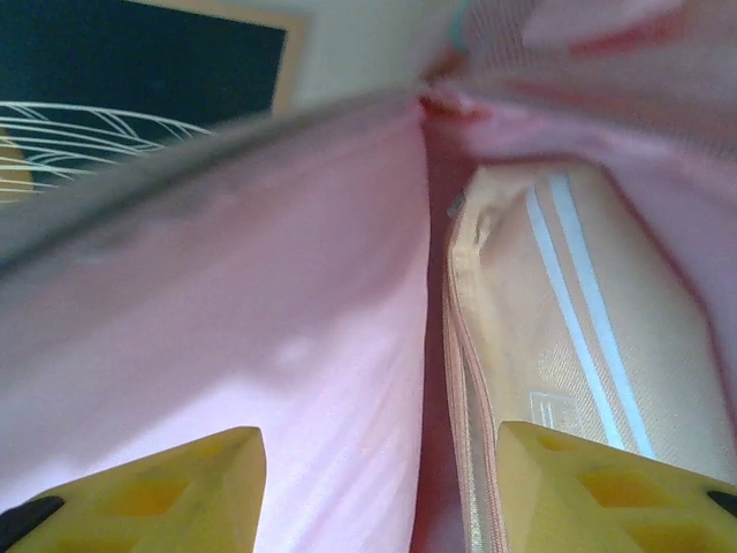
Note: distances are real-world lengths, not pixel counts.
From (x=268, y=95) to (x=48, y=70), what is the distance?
156mm

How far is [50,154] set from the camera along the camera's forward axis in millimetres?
381

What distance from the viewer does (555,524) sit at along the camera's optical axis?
0.211 feet

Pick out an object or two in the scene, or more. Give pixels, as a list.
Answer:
- pencil case (564, 333)

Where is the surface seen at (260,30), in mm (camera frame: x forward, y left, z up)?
(329, 78, 183)

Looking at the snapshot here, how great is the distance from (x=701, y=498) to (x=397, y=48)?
0.372 metres

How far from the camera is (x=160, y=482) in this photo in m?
0.072

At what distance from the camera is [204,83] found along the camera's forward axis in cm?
35.6

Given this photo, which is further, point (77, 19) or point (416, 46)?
point (416, 46)

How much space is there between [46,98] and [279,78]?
174 millimetres

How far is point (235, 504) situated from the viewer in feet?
0.255

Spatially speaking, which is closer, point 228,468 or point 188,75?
point 228,468

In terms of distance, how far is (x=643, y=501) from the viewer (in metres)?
0.066

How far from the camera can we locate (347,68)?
1.216 ft

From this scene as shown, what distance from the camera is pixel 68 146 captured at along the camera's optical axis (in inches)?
14.88

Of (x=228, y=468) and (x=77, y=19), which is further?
(x=77, y=19)

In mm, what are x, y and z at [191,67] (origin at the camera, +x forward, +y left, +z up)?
(342, 133, 162)

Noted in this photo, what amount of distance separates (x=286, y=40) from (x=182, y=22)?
7.3 centimetres
